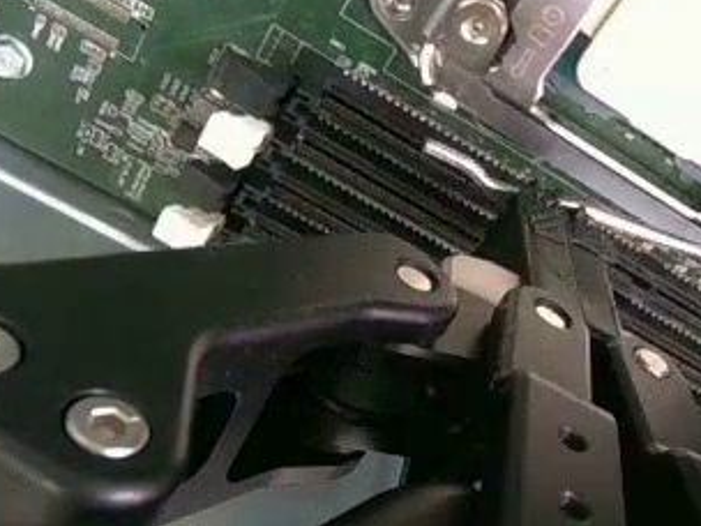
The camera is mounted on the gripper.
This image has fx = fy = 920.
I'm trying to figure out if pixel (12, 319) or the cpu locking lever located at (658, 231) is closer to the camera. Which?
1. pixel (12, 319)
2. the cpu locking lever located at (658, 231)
1
